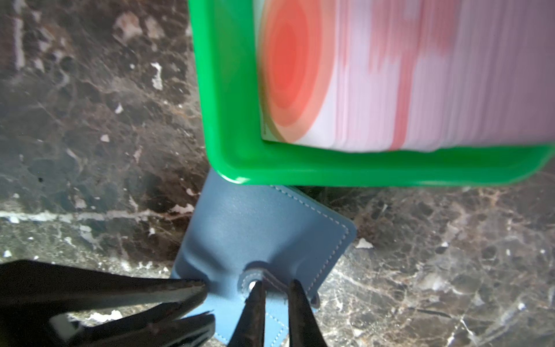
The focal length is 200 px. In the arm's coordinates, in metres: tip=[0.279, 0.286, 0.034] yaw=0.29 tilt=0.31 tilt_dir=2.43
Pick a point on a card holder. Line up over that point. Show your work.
Card holder: at (261, 228)
Where the gripper would land: (276, 287)
Offset right in the picture ~ -0.008 m
Offset up in the picture ~ 0.028 m
Picture right, in the arm's axes = (cos(yaw), sin(yaw)) = (cos(0.29), sin(0.29)) = (0.958, 0.286)
Picture up, in the arm's axes = (-sin(yaw), cos(yaw)) = (-0.286, 0.958)
Move = offset right * picture right + offset up * picture up = -0.008 * (0.958, 0.286) + 0.028 * (-0.286, 0.958) = (-0.016, 0.025) m
New position = tip + move = (0.279, 0.286) + (-0.016, 0.025) = (0.263, 0.311) m
Distance to move = sqrt((-0.016)**2 + 0.025**2) = 0.030 m
Lined up already (within 0.02 m)? 0.030 >= 0.02, so no
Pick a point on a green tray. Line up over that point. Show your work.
Green tray: at (228, 90)
Where the gripper would land: (276, 287)
Offset right in the picture ~ -0.015 m
Offset up in the picture ~ 0.083 m
Picture right, in the arm's axes = (cos(yaw), sin(yaw)) = (cos(0.29), sin(0.29)) = (0.958, 0.286)
Picture up, in the arm's axes = (-sin(yaw), cos(yaw)) = (-0.286, 0.958)
Move = offset right * picture right + offset up * picture up = -0.015 * (0.958, 0.286) + 0.083 * (-0.286, 0.958) = (-0.038, 0.075) m
New position = tip + move = (0.279, 0.286) + (-0.038, 0.075) = (0.241, 0.361) m
Distance to move = sqrt((-0.038)**2 + 0.075**2) = 0.084 m
Lined up already (within 0.02 m)? 0.084 >= 0.02, so no
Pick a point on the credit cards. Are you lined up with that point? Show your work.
Credit cards: at (390, 75)
Where the gripper would land: (276, 287)
Offset right in the picture ~ 0.032 m
Offset up in the picture ~ 0.082 m
Picture right, in the arm's axes = (cos(yaw), sin(yaw)) = (cos(0.29), sin(0.29)) = (0.958, 0.286)
Picture up, in the arm's axes = (-sin(yaw), cos(yaw)) = (-0.286, 0.958)
Move = offset right * picture right + offset up * picture up = 0.032 * (0.958, 0.286) + 0.082 * (-0.286, 0.958) = (0.007, 0.088) m
New position = tip + move = (0.279, 0.286) + (0.007, 0.088) = (0.286, 0.374) m
Distance to move = sqrt(0.007**2 + 0.088**2) = 0.088 m
Lined up (within 0.02 m)? 0.088 >= 0.02, so no
